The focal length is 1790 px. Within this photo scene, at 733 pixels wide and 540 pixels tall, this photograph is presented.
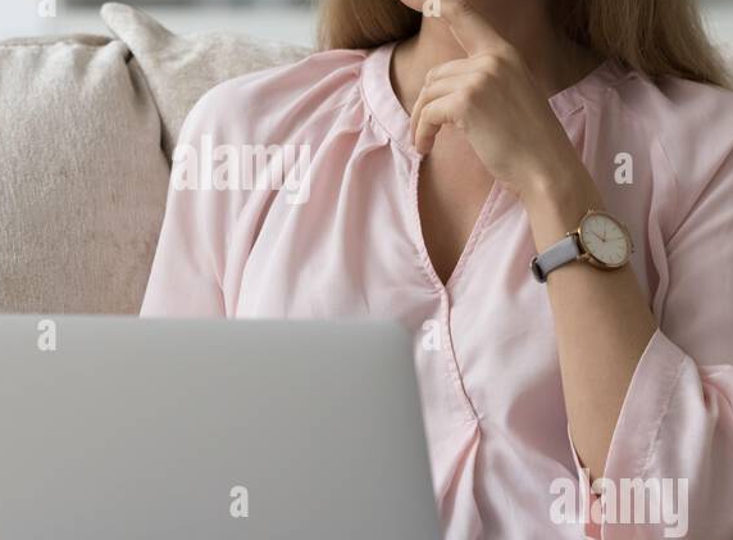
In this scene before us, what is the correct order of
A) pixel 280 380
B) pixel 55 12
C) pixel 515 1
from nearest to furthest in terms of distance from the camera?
pixel 280 380
pixel 515 1
pixel 55 12

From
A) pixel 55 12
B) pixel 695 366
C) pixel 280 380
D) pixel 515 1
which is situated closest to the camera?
pixel 280 380

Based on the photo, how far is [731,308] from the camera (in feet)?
4.50

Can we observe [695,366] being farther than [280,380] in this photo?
Yes

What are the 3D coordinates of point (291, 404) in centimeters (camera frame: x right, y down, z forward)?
(-4, 7, 100)

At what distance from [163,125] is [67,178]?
0.12 m

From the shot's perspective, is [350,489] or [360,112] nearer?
[350,489]

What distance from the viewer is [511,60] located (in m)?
1.41

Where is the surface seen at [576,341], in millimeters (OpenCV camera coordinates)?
(151, 52, 1312)

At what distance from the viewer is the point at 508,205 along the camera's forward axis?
57.2 inches

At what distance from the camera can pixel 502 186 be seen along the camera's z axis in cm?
145

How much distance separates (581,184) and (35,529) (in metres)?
0.53

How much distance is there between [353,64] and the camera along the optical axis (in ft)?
5.31

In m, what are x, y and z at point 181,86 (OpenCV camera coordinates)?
(-0.17, -0.17, 1.66)

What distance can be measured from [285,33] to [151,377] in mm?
2901

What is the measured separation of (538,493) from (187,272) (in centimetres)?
37

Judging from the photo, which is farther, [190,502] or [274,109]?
[274,109]

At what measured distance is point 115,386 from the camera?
1.01 m

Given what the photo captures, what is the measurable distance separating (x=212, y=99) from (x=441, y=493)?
0.43 metres

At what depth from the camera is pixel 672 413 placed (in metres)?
1.30

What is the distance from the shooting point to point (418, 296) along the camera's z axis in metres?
1.44

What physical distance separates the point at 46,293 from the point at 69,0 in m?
2.53

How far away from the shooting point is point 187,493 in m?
1.02
